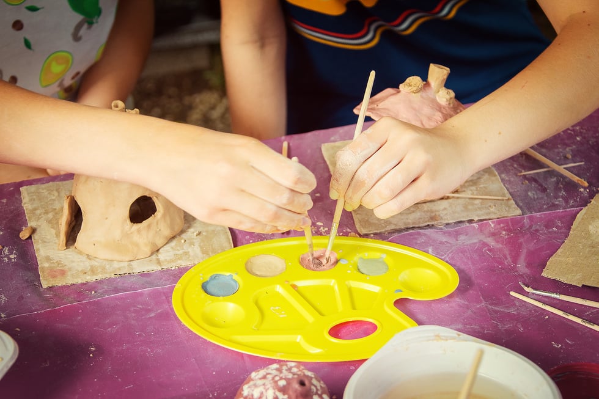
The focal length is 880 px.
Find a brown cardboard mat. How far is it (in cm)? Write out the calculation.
Location: (98, 268)
Opposite edges: (32, 235), (230, 248)
Size in the image = sqrt((230 - 32)^2 + (248 - 235)^2) = 198 px
True size: about 16.7 cm
Depth = focal length * true size / size in the image = 880 * 16.7 / 198 = 74.2 cm
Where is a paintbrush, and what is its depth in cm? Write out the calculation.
Location: (355, 135)
Opposite edges: (326, 261), (373, 71)
Size in the image = sqrt((373 - 326)^2 + (261 - 71)^2) = 196 px
True size: about 15.9 cm
Depth = focal length * true size / size in the image = 880 * 15.9 / 196 = 71.4 cm
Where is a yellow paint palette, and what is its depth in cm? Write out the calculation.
Location: (309, 297)
Opposite edges: (175, 310), (456, 285)
Size in the image = sqrt((456 - 175)^2 + (310 - 285)^2) = 282 px
True size: about 22.3 cm
Depth = focal length * true size / size in the image = 880 * 22.3 / 282 = 69.6 cm
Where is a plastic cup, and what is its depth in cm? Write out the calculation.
Location: (446, 369)
Opposite edges: (360, 366), (551, 379)
Size in the image = sqrt((551 - 360)^2 + (379 - 366)^2) = 191 px
True size: about 12.8 cm
Depth = focal length * true size / size in the image = 880 * 12.8 / 191 = 59.0 cm
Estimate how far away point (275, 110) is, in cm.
97.8
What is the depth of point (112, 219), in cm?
71.8
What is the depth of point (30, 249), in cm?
73.8
